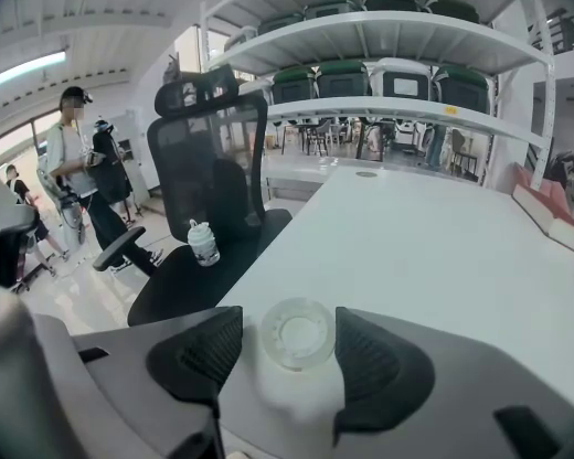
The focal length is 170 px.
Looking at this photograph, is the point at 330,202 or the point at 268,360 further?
the point at 330,202

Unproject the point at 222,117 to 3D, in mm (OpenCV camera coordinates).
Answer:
(-256, -446, 568)

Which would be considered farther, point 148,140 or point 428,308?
point 148,140

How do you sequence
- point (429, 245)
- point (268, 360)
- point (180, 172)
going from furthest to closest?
point (180, 172) > point (429, 245) > point (268, 360)

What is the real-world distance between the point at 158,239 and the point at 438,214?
98.86 inches

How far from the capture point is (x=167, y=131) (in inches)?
22.80

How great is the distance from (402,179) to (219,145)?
2.164 ft

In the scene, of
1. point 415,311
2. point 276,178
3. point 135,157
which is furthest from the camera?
point 135,157

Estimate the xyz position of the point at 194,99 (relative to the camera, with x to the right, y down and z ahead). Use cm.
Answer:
(-38.1, -53.7, 53.6)

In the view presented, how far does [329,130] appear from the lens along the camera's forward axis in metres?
3.83

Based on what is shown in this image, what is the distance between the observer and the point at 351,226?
0.22 meters

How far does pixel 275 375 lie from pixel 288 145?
4.80 m

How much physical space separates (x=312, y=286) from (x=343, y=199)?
0.681ft

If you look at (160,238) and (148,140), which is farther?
(160,238)

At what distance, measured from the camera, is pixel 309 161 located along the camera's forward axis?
53.69 inches

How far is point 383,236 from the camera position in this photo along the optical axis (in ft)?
0.66

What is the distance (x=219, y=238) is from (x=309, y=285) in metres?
0.71

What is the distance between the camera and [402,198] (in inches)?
11.66

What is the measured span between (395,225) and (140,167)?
13.831ft

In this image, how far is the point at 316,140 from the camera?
3985 mm

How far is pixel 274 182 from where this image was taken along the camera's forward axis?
1.95 metres

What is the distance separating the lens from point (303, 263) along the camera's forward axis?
175mm

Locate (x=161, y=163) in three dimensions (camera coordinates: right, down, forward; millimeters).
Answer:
(-566, -296, 623)
